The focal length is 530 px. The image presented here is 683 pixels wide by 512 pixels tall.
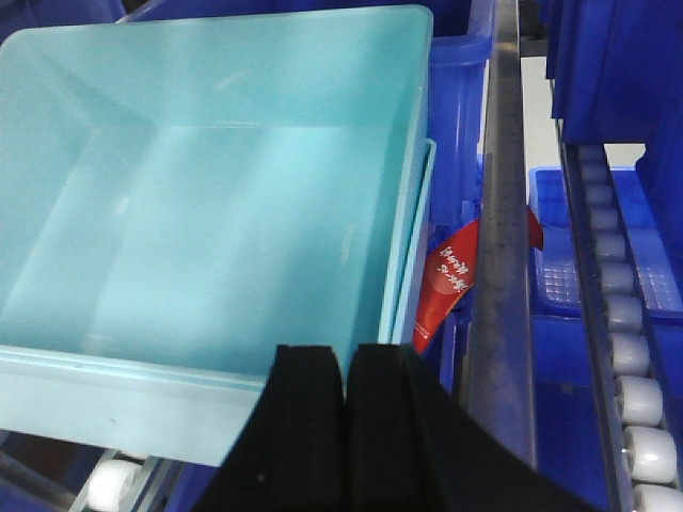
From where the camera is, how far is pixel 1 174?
0.370 metres

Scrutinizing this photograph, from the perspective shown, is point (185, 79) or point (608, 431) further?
point (185, 79)

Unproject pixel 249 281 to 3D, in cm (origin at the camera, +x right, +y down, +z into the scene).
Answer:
(-6.2, 2.9, 35.3)

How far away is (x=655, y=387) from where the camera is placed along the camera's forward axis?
1.096ft

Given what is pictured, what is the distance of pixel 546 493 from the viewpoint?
6.5cm

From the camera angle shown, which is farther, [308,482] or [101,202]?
[101,202]

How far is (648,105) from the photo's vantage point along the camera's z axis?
0.495m

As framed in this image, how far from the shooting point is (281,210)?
377 mm

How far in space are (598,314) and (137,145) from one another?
0.389 meters

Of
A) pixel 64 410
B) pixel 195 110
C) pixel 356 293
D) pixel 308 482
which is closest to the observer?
pixel 308 482

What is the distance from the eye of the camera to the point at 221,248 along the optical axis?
1.219ft

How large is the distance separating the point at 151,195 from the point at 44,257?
91 mm

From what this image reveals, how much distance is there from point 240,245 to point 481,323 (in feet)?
0.569

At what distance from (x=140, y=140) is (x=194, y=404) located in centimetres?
27.6

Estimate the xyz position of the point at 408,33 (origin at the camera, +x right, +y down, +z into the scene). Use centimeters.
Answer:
(4.3, -13.0, 33.5)

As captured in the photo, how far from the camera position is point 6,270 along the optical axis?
378mm

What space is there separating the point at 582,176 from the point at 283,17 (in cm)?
33.1

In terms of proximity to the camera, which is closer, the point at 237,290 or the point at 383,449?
the point at 383,449

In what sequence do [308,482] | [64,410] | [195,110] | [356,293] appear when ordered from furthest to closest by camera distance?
1. [195,110]
2. [356,293]
3. [64,410]
4. [308,482]

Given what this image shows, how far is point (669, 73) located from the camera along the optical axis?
1.517 ft

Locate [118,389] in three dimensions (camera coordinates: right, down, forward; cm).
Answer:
(-10.2, 7.0, 24.3)

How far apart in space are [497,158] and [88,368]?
36.2 centimetres

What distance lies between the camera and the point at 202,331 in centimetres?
34.2
